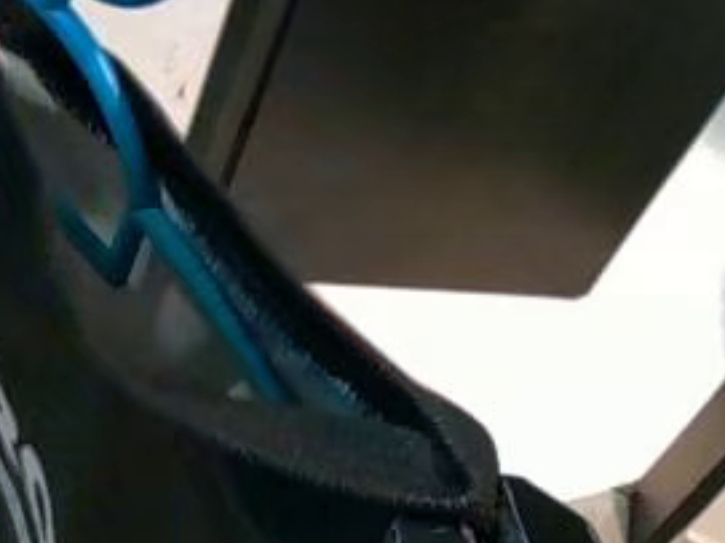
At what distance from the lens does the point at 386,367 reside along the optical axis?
0.122 meters

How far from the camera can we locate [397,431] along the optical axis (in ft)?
0.380

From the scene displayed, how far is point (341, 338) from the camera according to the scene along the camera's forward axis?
13.0cm

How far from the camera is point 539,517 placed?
9.4 cm

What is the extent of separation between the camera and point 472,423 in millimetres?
114
